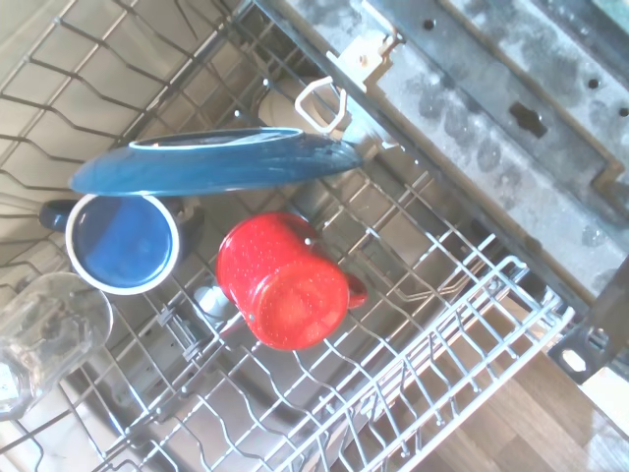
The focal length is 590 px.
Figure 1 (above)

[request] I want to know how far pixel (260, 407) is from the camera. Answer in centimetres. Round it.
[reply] It's roughly 42 cm from the lens.
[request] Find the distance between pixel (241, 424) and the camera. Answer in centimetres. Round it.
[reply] Approximately 43 cm.
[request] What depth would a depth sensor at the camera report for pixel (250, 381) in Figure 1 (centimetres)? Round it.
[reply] About 42 cm.
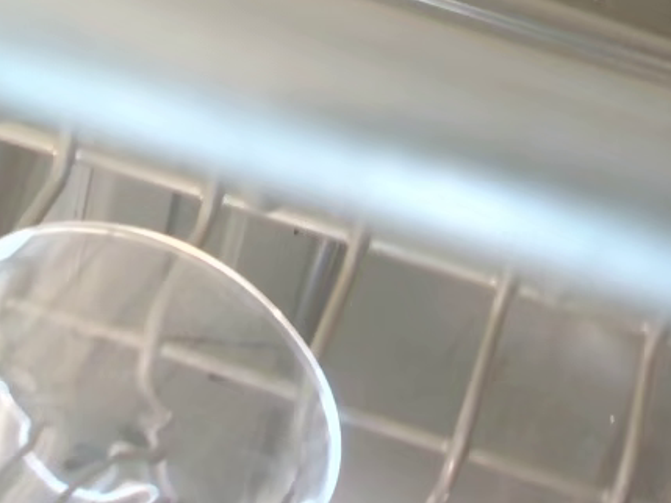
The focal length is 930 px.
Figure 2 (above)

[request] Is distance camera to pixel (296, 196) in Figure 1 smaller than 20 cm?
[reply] no
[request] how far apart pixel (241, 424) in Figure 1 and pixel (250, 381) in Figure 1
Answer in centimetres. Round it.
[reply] Around 3 cm, point to point.
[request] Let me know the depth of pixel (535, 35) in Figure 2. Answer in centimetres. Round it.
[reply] 35 cm from the camera.
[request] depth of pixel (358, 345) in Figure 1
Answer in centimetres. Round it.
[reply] About 41 cm from the camera.
